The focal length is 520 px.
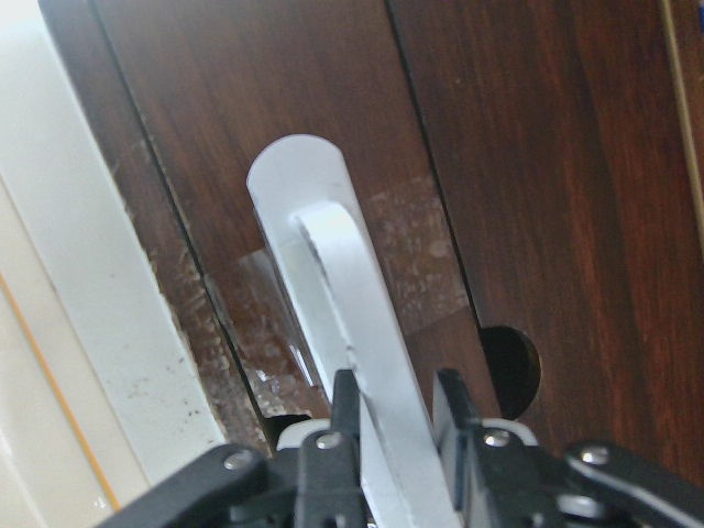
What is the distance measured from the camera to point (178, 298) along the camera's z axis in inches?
6.01

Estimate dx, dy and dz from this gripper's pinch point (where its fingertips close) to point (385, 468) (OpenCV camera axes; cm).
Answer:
(-0.5, 2.0, -1.3)

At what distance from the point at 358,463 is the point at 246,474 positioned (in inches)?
0.84

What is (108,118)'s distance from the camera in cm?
14.2

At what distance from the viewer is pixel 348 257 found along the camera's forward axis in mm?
136

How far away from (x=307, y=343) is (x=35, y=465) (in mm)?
91

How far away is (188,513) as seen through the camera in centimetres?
8.7

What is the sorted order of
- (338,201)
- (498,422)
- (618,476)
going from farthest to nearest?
(338,201), (498,422), (618,476)

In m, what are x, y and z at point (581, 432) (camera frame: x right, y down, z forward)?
(0.084, 0.065, 0.196)

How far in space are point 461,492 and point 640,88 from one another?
149 mm

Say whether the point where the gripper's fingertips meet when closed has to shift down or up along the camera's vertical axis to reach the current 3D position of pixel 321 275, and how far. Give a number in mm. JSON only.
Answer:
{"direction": "up", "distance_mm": 35}

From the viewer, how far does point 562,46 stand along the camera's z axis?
6.71 inches

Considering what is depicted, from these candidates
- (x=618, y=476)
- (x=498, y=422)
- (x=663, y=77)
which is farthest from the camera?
(x=663, y=77)

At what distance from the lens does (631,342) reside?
195 mm

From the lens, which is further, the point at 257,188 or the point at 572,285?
the point at 572,285

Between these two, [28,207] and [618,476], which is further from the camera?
[28,207]

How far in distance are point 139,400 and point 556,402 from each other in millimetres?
145

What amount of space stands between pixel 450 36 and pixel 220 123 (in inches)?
3.00

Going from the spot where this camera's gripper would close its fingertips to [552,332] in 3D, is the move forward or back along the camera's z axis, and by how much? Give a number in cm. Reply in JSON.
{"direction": "forward", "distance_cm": 2.7}

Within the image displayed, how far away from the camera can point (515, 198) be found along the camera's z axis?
0.574 ft

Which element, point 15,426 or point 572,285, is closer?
point 15,426

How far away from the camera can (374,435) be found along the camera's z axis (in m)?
0.14

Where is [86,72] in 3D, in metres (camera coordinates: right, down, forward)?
(-0.075, -0.052, 0.139)

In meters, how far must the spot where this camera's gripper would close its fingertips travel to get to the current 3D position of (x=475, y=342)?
0.04

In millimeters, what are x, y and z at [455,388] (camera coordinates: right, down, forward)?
(25, 33, 135)

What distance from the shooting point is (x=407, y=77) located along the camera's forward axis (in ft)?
0.52

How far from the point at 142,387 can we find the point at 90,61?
0.10 metres
